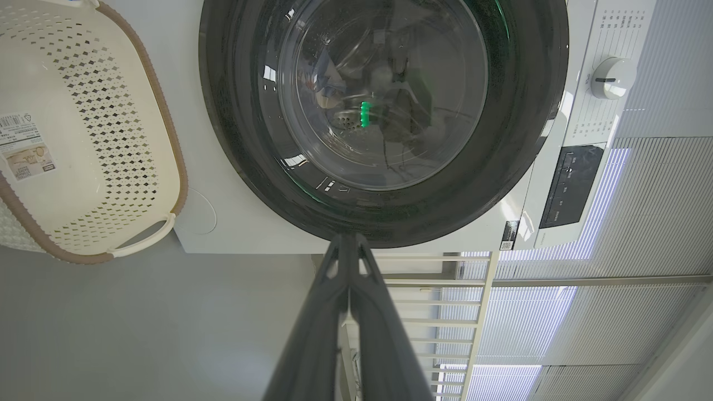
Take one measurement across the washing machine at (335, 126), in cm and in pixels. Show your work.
Physical size ≈ 63.4 cm
Opposite edges: (176, 126), (615, 126)
Apparent size = 615 - 176 = 439 px
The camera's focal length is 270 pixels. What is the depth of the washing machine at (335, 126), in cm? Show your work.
Depth = focal length × physical size / apparent size = 270 × 63.4 / 439 = 39.0 cm
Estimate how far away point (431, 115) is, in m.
0.390
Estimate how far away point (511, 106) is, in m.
0.329
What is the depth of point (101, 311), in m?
0.395
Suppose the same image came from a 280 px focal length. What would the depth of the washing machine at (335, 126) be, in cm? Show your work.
Depth = focal length × physical size / apparent size = 280 × 63.4 / 439 = 40.4 cm
